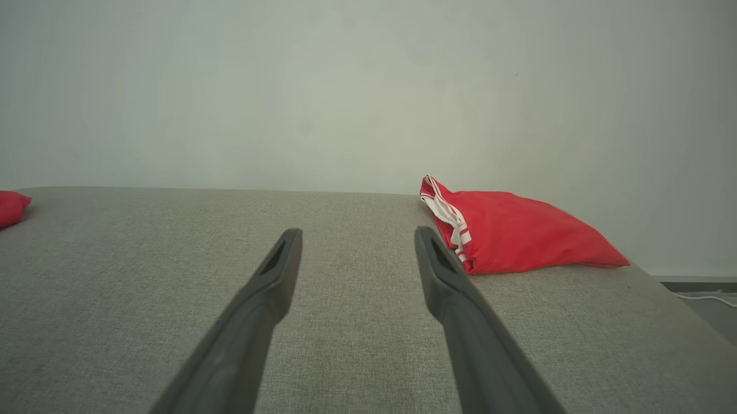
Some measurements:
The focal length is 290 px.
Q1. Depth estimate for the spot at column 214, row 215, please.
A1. Approximately 36.5 cm

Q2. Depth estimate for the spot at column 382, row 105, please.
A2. Approximately 56.1 cm

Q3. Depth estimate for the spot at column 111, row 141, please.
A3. Approximately 60.4 cm

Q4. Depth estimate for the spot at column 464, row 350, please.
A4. Approximately 6.5 cm

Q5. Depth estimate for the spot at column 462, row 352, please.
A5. Approximately 6.6 cm

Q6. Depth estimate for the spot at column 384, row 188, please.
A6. Approximately 62.8 cm

